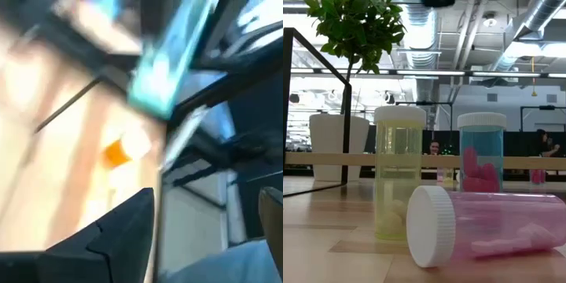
Is the teal bottle at (x=162, y=68) on the left or right of the gripper as seen in the photo?
left
remaining end effector advance to the teal bottle at (x=162, y=68)?
1.2 inches
